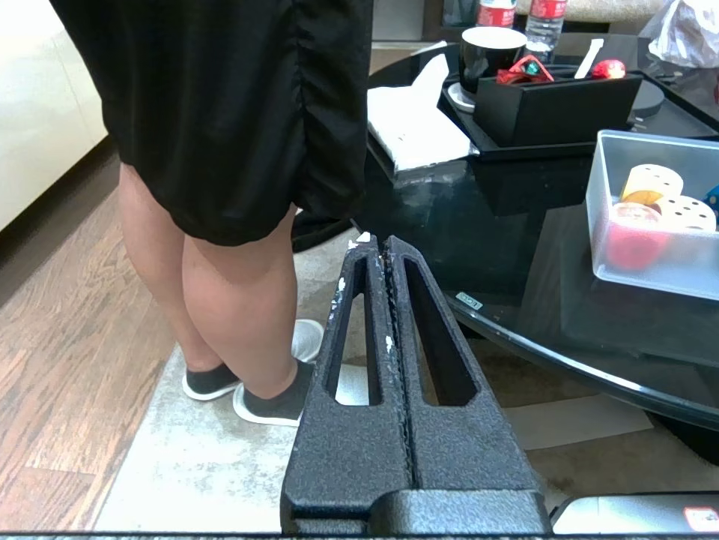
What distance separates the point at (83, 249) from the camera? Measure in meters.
It's about 1.189 meters away.
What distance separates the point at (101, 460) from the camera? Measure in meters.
It's about 0.811 meters away.
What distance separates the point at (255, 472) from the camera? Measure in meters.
It's about 0.790 meters away.
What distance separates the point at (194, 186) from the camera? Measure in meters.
It's about 0.403 meters away.
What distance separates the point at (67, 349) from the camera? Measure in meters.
It's about 0.977 meters away.
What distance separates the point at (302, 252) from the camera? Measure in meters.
It's about 1.212 meters away.
